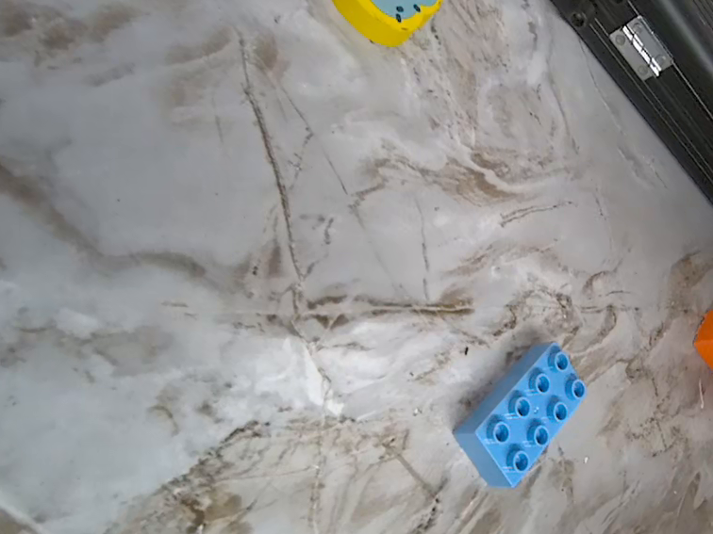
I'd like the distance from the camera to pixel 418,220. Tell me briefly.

About 300 mm.

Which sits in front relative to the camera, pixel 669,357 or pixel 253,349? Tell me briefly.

Pixel 253,349.

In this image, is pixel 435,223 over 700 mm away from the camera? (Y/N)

N

